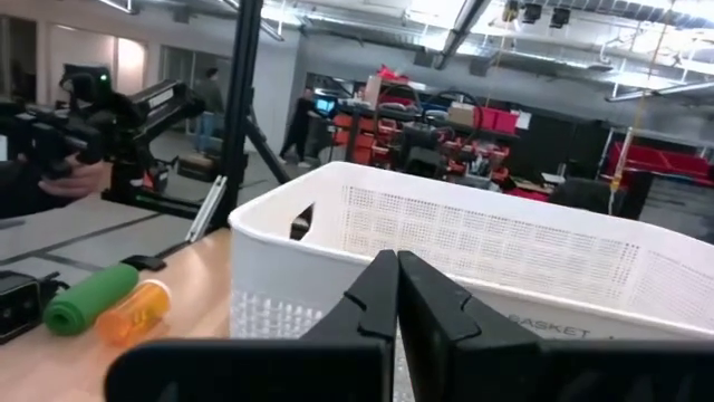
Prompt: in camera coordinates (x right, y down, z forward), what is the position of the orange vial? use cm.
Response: (-23.7, 12.3, 36.6)

